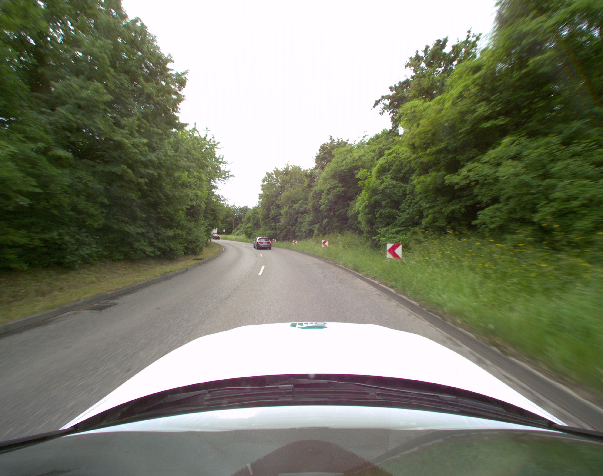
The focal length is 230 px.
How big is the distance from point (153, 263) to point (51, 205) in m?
5.50

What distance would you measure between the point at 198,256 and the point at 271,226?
2646 cm

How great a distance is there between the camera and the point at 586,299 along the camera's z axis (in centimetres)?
256

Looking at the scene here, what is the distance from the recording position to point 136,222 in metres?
9.79

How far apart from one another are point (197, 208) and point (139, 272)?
7.54 m

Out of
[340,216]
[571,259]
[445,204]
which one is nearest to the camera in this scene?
[571,259]

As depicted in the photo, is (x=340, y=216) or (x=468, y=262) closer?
(x=468, y=262)

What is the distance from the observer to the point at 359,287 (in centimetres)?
680

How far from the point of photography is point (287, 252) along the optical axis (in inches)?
886

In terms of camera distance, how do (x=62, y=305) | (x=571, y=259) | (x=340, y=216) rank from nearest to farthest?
1. (x=571, y=259)
2. (x=62, y=305)
3. (x=340, y=216)

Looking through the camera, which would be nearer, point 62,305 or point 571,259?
point 571,259

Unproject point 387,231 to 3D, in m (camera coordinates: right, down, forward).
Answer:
(4.35, -0.26, 12.00)

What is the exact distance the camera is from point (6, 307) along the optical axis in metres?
4.67

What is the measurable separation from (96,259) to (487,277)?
12005mm

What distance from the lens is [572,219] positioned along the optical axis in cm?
512

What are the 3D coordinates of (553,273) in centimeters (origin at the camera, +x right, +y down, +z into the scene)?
(466, 68, 425)

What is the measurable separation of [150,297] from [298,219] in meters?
26.4

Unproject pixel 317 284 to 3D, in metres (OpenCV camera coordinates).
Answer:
(0.38, 1.53, 7.39)

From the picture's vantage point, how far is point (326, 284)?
7.29 metres

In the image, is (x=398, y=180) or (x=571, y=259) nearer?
(x=571, y=259)

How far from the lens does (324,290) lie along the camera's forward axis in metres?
6.57

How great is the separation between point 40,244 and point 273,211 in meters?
35.5

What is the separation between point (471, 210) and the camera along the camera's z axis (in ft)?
31.3
